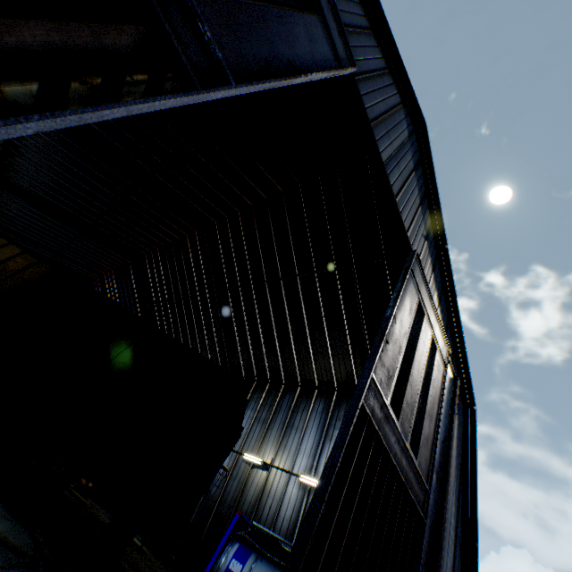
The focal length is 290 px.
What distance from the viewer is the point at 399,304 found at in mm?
7945

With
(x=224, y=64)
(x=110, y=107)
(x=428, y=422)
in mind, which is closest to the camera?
(x=110, y=107)

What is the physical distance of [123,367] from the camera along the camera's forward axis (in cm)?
762

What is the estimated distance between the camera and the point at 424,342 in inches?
361

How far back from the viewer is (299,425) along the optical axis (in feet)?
56.9

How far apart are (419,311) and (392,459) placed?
198 inches

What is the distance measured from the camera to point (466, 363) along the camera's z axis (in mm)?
12961

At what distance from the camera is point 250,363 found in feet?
73.8

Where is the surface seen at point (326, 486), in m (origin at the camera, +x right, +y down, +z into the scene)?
(0.64, 3.15, 4.49)

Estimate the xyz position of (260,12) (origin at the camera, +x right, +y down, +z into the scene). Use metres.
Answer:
(-0.43, -4.64, 4.86)

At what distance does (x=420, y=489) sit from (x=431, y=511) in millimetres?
1557

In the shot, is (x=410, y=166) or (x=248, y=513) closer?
(x=410, y=166)

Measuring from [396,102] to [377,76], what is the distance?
175cm

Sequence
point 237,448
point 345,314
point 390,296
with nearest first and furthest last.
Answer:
point 390,296 → point 345,314 → point 237,448

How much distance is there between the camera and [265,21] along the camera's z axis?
16.2ft

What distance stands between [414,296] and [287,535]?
42.9ft

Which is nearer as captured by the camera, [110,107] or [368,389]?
[110,107]

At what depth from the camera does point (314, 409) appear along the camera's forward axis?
57.6ft

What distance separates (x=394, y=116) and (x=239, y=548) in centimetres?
1731

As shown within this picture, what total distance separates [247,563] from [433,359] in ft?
32.5

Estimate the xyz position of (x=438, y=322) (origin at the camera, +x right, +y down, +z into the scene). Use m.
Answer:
(5.75, 1.37, 10.80)

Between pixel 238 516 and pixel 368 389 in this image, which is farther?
pixel 238 516

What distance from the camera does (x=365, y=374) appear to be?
19.9 feet
